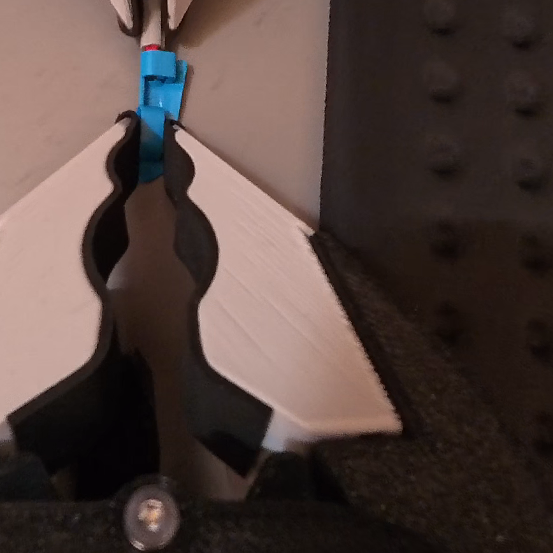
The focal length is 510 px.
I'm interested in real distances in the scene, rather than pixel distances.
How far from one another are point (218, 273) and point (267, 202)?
0.024 metres

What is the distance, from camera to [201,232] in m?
0.100

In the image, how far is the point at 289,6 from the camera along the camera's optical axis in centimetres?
16.2

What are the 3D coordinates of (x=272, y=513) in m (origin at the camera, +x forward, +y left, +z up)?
(0.058, 0.002, -0.023)

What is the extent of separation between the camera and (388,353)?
0.082 meters

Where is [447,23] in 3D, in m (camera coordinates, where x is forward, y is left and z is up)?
(0.153, -0.048, 0.074)

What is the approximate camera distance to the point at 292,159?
0.517 ft

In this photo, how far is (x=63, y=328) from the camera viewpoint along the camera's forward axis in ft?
0.242

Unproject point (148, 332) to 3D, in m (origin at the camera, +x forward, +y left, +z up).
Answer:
(0.141, 0.037, -0.014)

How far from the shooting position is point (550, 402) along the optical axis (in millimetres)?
149

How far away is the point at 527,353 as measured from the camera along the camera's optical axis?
0.148 meters

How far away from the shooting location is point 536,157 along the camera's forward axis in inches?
6.12

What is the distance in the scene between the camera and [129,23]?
0.135 metres
